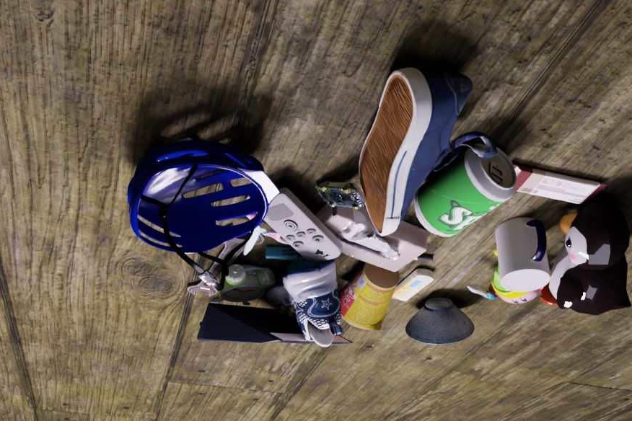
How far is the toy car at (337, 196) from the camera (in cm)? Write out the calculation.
Edge pixels: (317, 192), (362, 195)
Physical size parallel to the image plane ~ 6.6 cm
Apparent size = sqrt((362 - 317)**2 + (195 - 192)**2) = 45 px
Focal length ~ 660 px
Distance = focal length * physical size / apparent size = 660 * 6.6 / 45 = 96.8 cm
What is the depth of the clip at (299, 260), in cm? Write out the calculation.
Edge pixels: (266, 246), (328, 264)
Physical size parallel to the image plane ~ 11.2 cm
Apparent size = sqrt((328 - 266)**2 + (264 - 246)**2) = 65 px
Distance = focal length * physical size / apparent size = 660 * 11.2 / 65 = 113.7 cm
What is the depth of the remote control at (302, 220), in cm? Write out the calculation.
Edge pixels: (273, 199), (334, 259)
Physical size parallel to the image plane ~ 13.1 cm
Apparent size = sqrt((334 - 273)**2 + (259 - 199)**2) = 86 px
Distance = focal length * physical size / apparent size = 660 * 13.1 / 86 = 100.5 cm
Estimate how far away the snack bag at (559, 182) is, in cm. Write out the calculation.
Edge pixels: (514, 166), (605, 184)
Physical size parallel to the image plane ~ 13.9 cm
Apparent size = sqrt((605 - 514)**2 + (184 - 166)**2) = 93 px
Distance = focal length * physical size / apparent size = 660 * 13.9 / 93 = 98.6 cm
